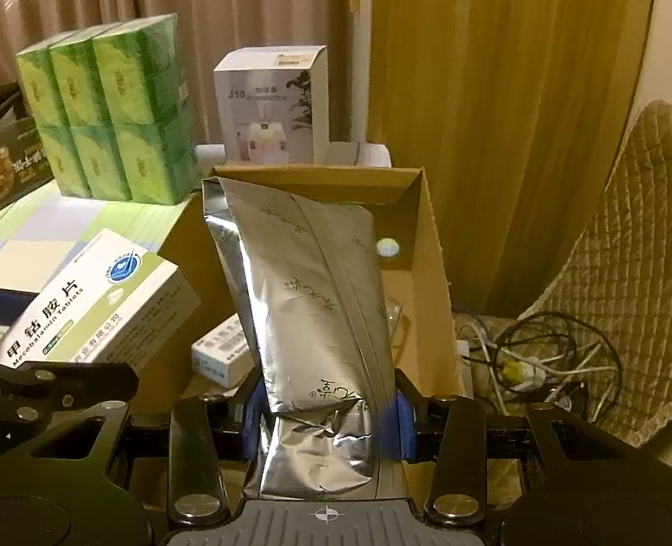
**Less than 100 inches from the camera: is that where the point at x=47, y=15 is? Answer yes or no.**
yes

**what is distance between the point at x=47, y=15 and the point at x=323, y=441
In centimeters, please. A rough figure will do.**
About 181 centimeters, straight-line.

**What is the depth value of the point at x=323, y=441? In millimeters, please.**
Somewhere near 96 millimeters.

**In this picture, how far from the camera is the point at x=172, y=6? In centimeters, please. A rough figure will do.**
124 centimeters.

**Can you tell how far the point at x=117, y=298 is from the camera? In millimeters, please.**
172 millimeters, roughly.

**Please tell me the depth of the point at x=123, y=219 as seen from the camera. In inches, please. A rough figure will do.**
The camera is 23 inches from the point at x=123, y=219.

